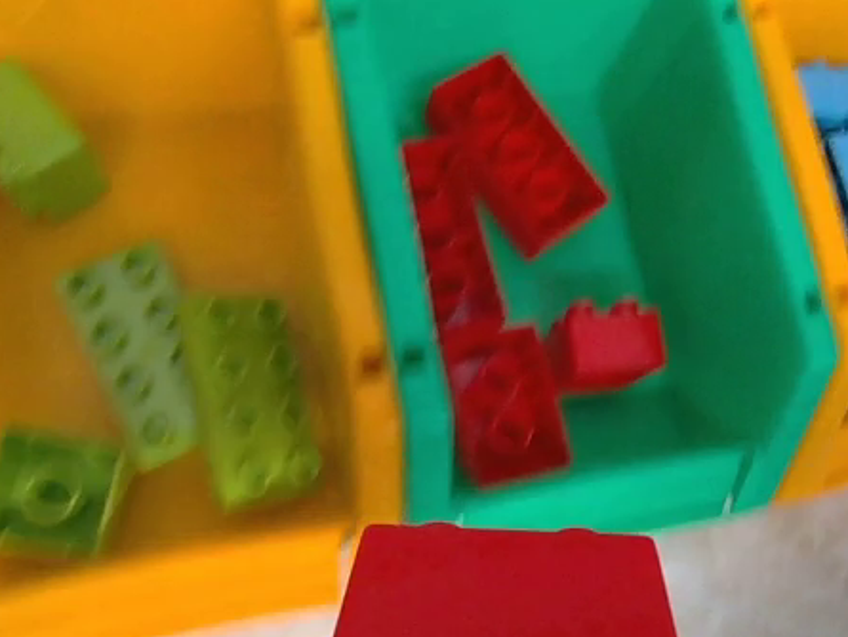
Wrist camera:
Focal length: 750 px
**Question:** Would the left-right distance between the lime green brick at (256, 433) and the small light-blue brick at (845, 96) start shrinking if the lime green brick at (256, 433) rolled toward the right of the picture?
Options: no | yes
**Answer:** yes

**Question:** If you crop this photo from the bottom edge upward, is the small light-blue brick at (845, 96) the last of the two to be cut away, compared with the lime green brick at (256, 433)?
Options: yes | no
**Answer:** yes

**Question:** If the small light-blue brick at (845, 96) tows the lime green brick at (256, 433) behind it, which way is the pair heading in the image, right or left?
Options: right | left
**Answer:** right

